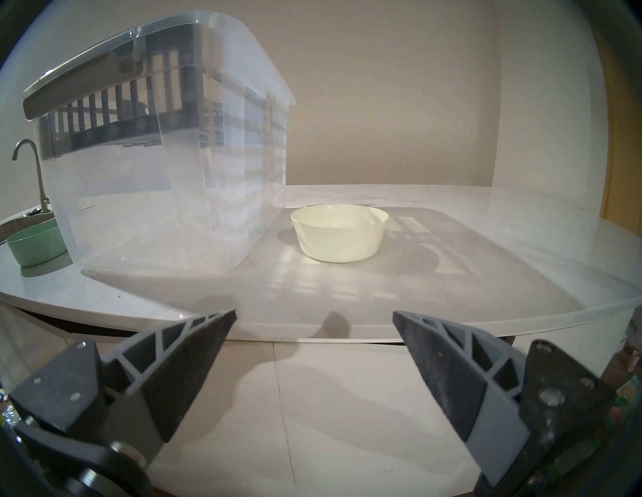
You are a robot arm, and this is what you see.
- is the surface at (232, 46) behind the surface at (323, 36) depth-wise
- No.
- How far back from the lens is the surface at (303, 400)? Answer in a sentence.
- It's roughly 5.4 inches from the lens.
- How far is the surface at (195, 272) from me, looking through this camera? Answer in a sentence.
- The surface at (195, 272) sits about 9.9 inches away.
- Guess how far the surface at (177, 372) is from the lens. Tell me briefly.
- 2.7 inches.
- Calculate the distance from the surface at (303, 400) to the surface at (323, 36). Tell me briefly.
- Around 49.9 inches, point to point.
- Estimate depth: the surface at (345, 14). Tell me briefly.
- About 35.0 inches from the camera.
